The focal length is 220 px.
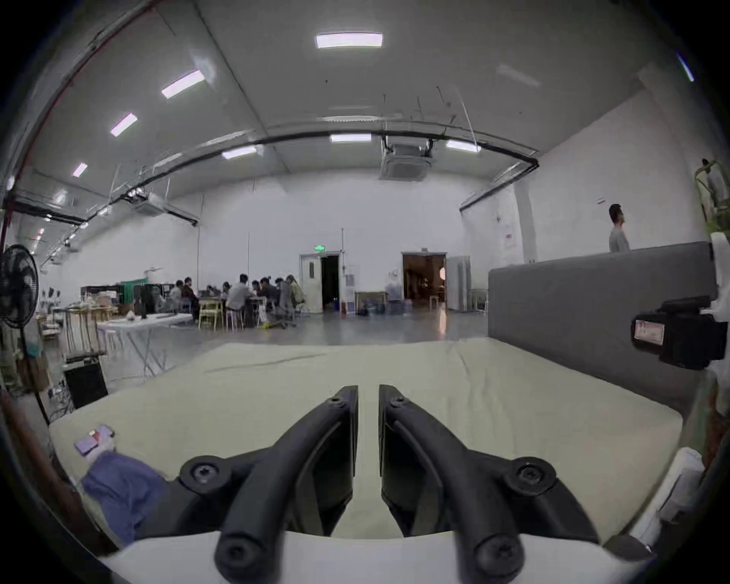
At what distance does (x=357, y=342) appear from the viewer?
140.41 inches

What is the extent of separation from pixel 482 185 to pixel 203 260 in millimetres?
11596

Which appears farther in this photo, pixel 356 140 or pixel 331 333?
pixel 356 140

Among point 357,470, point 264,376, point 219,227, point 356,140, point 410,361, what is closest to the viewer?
point 357,470

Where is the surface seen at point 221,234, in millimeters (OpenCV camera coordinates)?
(-5467, -2214, 6901)

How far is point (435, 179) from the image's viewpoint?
7.349m

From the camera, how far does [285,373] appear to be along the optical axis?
92.5 cm

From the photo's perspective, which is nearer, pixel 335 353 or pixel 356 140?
pixel 335 353

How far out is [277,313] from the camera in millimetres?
4747

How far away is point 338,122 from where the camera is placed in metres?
4.470

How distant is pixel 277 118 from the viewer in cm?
401.5

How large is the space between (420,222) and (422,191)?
1.257m

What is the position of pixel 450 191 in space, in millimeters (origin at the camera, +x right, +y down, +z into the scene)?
(3288, -3928, 7389)

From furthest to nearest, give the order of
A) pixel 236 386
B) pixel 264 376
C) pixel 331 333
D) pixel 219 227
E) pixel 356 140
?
pixel 219 227
pixel 356 140
pixel 331 333
pixel 264 376
pixel 236 386

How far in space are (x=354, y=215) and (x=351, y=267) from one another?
6.165 ft

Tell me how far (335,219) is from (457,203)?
4.673 metres

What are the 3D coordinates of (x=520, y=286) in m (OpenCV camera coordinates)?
(0.909, -0.037, 1.059)

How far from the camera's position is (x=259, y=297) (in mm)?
4710

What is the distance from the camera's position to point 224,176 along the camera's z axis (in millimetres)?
6344

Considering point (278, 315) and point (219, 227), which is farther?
point (219, 227)

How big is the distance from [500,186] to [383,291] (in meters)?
4.852

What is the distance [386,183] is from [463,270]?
13.577 feet

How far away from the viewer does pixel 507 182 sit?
461.5cm
